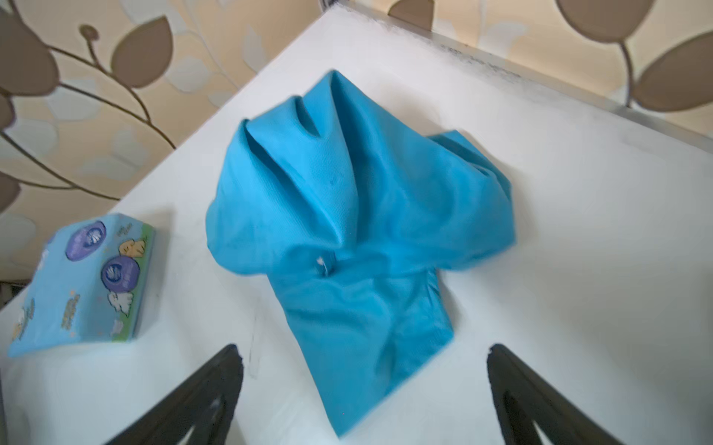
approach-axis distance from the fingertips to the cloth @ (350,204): 12.7cm
